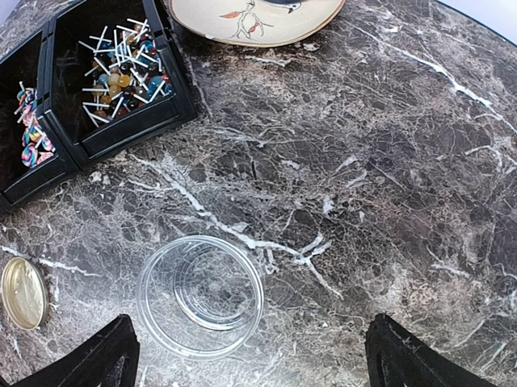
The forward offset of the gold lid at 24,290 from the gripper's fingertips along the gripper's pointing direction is 10 centimetres.
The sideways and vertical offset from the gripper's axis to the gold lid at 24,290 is 27 centimetres left and 12 centimetres down.
